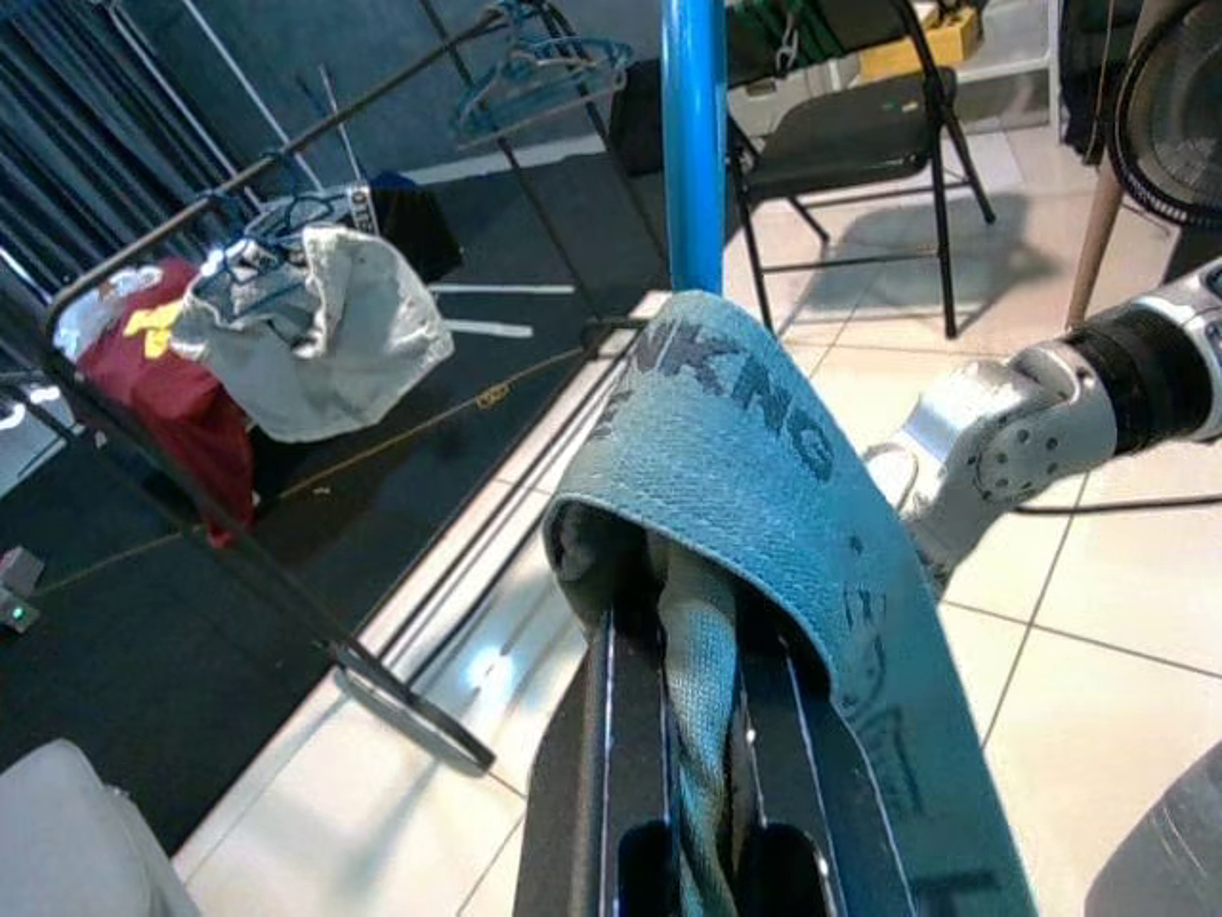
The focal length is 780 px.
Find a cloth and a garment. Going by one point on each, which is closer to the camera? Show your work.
Cloth: at (715, 449), depth ≈ 8.4 cm
Garment: at (319, 342), depth ≈ 107.1 cm
Comparison: 8.4 < 107.1
Closer to the camera: cloth
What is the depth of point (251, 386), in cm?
114.4
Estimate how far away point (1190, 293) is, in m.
0.34
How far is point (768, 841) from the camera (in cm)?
6.6
